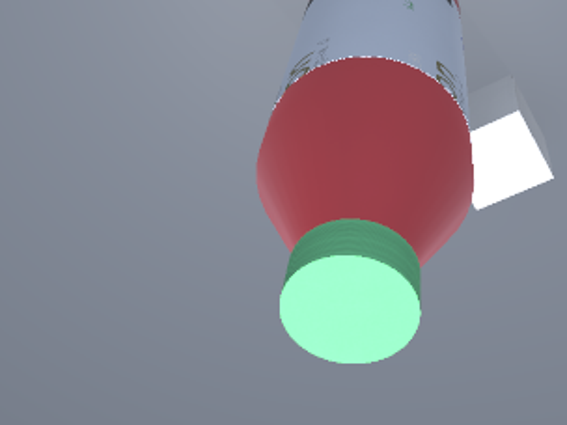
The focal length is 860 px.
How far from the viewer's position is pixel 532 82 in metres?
0.326

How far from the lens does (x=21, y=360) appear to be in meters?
0.451

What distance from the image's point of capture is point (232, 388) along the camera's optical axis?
1.454 feet

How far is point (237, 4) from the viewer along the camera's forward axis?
12.85 inches

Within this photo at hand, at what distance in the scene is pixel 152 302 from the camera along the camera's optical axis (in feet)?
1.370

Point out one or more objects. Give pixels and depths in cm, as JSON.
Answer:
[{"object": "bottle", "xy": [368, 151], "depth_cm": 19.8}, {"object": "block", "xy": [504, 144], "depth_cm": 30.7}]

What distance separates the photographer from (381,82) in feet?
0.687

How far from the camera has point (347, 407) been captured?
1.444ft

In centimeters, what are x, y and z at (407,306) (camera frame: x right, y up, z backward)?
(2.6, -2.0, -18.0)

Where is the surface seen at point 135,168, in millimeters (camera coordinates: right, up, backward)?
(-63, 19, -376)

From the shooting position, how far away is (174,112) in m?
0.357
